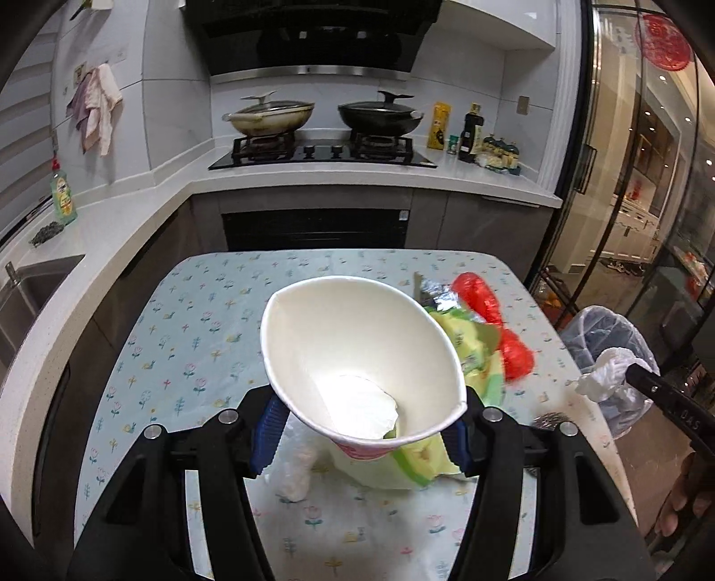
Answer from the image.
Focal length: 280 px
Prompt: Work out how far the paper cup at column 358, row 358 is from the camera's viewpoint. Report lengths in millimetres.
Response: ~124 millimetres

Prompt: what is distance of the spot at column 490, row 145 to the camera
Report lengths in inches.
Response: ~42.0 inches

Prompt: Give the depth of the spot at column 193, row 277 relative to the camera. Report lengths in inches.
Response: ~17.0 inches

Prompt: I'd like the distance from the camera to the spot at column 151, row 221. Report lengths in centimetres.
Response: ~47.0 centimetres

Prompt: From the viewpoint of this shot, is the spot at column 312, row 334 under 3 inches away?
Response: no

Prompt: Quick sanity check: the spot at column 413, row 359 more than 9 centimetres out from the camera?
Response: yes

